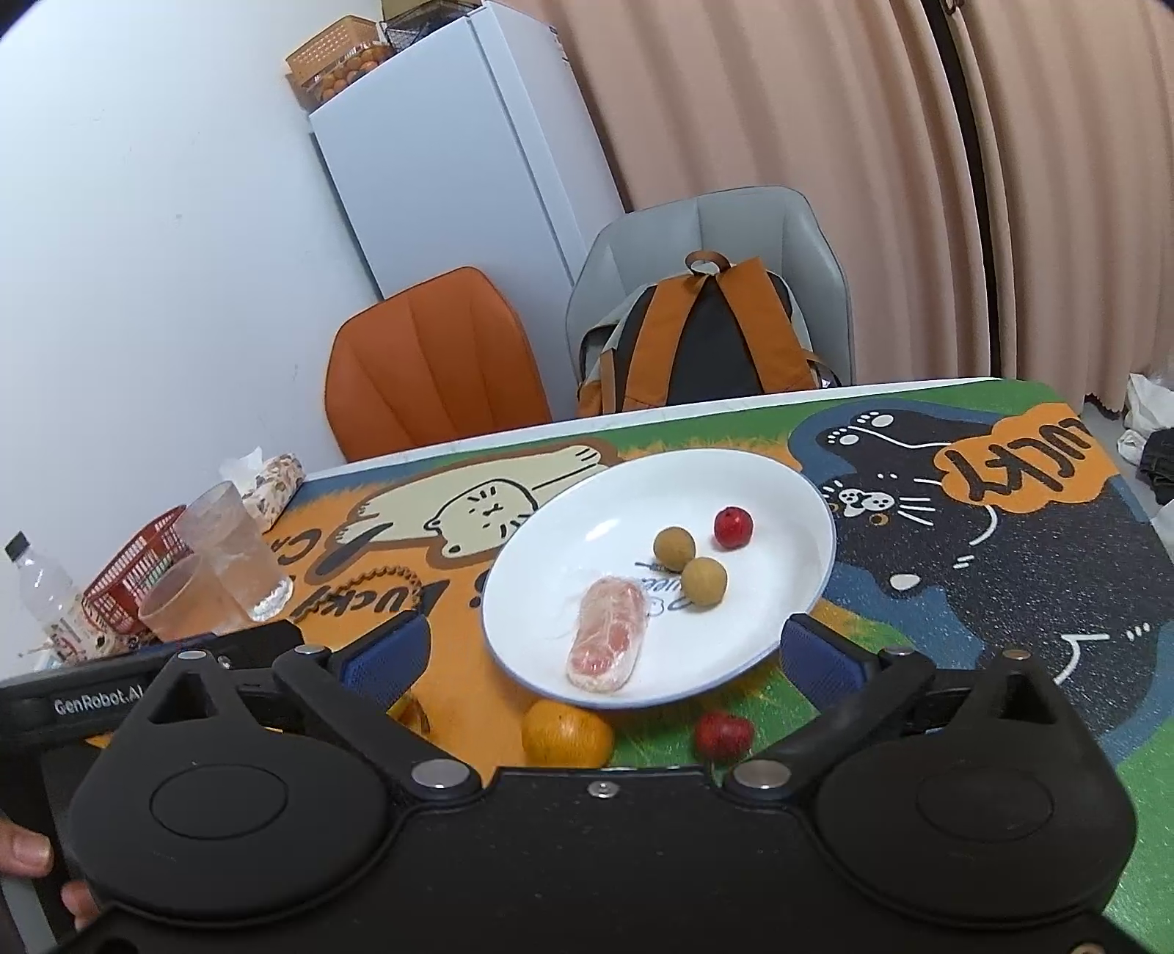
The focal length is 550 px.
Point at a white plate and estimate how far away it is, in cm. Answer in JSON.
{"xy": [596, 531], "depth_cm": 37.7}
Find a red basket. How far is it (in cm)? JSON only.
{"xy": [161, 541], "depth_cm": 64.1}
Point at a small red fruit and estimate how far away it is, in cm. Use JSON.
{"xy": [723, 737], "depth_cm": 21.6}
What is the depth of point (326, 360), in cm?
111.0
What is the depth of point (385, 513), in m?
0.559
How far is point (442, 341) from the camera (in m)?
1.132
